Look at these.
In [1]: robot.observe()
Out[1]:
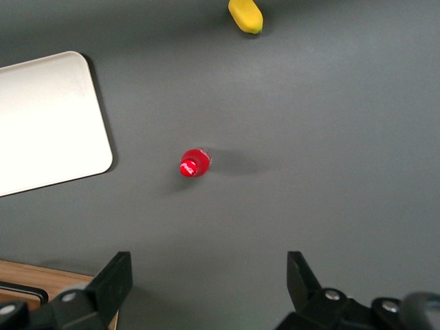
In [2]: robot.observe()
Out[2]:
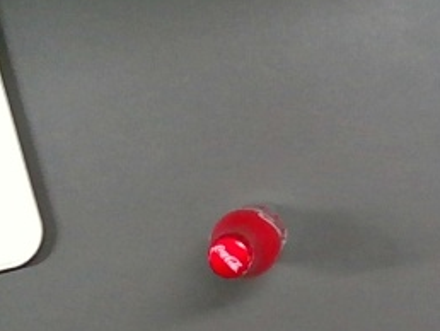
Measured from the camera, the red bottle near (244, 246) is 47 cm away.
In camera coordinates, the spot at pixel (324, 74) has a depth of 59 cm.
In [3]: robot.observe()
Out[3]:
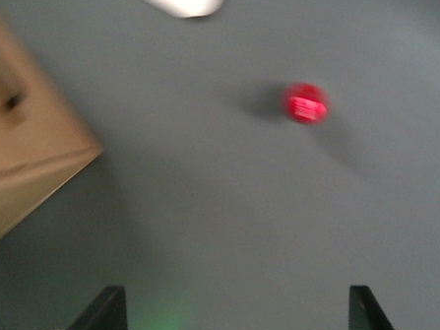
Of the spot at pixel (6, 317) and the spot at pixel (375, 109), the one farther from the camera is the spot at pixel (6, 317).
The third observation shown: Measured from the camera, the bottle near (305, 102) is 51 cm away.
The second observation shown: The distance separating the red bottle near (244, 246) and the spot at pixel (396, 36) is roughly 24 cm.
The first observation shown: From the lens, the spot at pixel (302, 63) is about 56 cm away.
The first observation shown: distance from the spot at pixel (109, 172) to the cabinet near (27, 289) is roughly 28 cm
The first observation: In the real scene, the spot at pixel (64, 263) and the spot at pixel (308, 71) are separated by 71 cm, point to point.
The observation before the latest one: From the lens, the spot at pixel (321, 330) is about 58 cm away.
